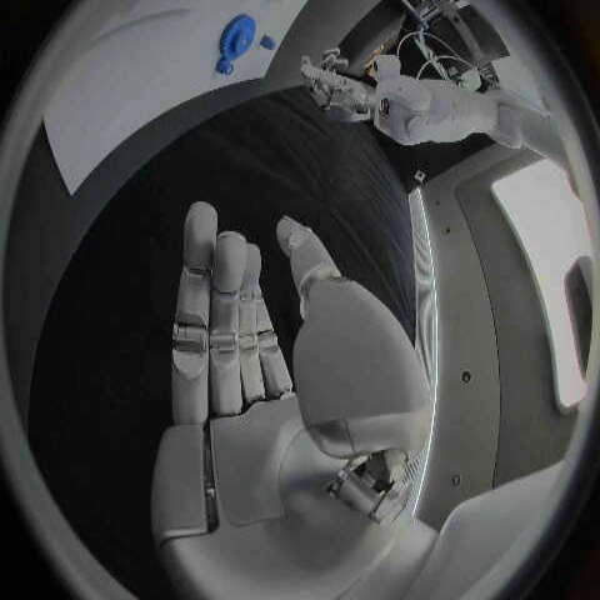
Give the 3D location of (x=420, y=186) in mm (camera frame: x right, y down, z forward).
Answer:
(2085, -1501, 2097)

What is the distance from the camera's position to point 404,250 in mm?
1642

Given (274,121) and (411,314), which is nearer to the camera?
(274,121)

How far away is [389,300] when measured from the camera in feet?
4.125

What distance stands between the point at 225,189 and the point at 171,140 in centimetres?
49.6

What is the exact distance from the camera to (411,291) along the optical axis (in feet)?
5.255

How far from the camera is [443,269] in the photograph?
4.759ft

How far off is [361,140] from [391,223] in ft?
2.902

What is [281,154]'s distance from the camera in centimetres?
84.2

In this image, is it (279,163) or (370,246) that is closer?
(279,163)

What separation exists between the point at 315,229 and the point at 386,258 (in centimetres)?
82.6

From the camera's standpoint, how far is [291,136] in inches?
36.05

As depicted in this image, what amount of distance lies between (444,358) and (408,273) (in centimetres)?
81.7

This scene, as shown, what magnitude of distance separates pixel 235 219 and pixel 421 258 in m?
2.149

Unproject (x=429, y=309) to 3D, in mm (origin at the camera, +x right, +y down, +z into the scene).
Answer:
(1459, 83, 1488)

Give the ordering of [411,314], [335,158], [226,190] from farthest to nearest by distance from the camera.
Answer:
[411,314], [335,158], [226,190]

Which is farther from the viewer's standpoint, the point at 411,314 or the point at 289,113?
the point at 411,314

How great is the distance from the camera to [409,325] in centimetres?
144.9

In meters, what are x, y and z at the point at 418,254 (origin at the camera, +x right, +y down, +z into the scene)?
(1.589, -0.470, 1.806)

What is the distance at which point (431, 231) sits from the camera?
5.581 feet

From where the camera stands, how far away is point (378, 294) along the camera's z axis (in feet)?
3.821

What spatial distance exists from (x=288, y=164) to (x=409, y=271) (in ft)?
5.229

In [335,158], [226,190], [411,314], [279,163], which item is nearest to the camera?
[226,190]
